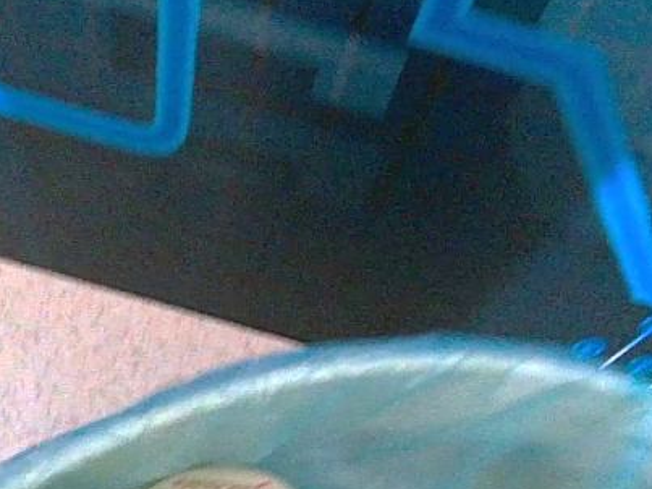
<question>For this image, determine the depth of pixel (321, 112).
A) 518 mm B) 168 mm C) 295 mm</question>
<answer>C)</answer>
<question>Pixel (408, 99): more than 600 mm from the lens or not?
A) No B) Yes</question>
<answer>A)</answer>
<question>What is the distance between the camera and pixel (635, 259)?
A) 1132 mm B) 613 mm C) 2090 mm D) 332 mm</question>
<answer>D)</answer>
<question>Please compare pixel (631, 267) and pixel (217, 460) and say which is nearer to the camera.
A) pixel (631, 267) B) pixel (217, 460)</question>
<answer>B)</answer>
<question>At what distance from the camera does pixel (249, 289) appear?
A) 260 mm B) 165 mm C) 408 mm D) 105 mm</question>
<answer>C)</answer>
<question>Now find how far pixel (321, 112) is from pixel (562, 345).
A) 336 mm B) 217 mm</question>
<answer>B)</answer>
